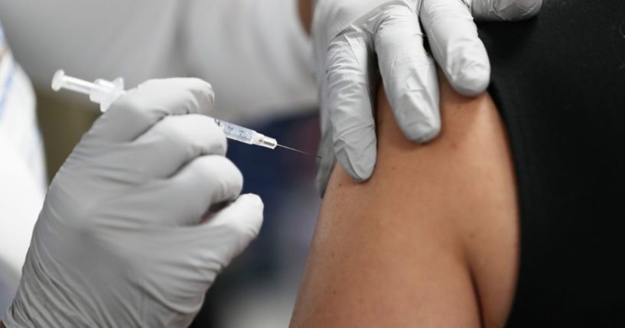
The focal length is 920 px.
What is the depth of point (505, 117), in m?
0.398
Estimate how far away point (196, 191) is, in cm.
41.9
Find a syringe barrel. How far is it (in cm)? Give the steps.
Position in the image: (245, 134)
Opposite edges: (215, 122), (276, 145)
Size in the image = sqrt((276 - 215)^2 + (145 - 122)^2) = 65 px
Actual size ≈ 3.2 cm
Distance = focal length * actual size / size in the image = 920 * 3.2 / 65 = 45.3 cm
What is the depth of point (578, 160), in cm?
38.6
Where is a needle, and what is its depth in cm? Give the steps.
Position in the image: (299, 151)
Opposite edges: (278, 145), (321, 158)
Size in the image = sqrt((321 - 278)^2 + (158 - 145)^2) = 45 px
Actual size ≈ 2.3 cm
Distance = focal length * actual size / size in the image = 920 * 2.3 / 45 = 47.0 cm
